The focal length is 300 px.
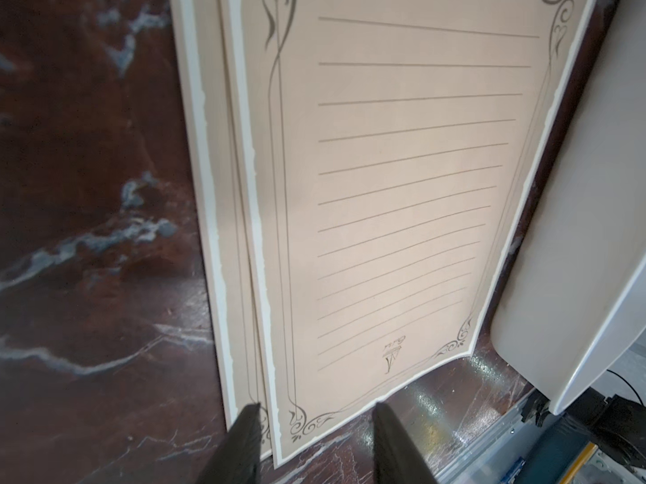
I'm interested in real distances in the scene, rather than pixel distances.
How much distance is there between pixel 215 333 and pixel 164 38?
0.097 m

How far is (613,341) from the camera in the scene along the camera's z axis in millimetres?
332

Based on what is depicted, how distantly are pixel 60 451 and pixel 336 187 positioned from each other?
0.468 ft

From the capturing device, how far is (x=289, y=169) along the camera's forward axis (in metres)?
0.113

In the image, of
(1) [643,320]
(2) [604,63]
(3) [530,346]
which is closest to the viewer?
(2) [604,63]

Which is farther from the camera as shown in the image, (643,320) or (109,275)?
(643,320)

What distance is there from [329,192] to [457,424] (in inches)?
14.70

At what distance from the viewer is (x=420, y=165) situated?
0.490 ft

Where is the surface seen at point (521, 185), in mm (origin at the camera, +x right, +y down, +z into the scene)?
(135, -35, 207)

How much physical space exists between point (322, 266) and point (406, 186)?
56 mm

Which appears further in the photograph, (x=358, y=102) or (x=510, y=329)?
(x=510, y=329)

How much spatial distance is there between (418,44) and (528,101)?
0.094 m

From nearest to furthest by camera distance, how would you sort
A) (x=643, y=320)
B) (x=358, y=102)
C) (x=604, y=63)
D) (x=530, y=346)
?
(x=358, y=102)
(x=604, y=63)
(x=530, y=346)
(x=643, y=320)

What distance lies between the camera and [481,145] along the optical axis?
0.552ft

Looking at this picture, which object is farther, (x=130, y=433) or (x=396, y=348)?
(x=396, y=348)

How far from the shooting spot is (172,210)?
0.097m

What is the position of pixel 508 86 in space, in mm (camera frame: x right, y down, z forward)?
(96, -75, 159)

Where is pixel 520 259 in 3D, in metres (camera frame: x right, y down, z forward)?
(0.159, 0.014, 0.245)

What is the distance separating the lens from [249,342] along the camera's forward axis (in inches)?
5.38

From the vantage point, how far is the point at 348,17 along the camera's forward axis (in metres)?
0.102

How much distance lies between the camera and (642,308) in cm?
34.7

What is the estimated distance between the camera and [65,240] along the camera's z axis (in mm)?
85

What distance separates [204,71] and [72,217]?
0.178 feet
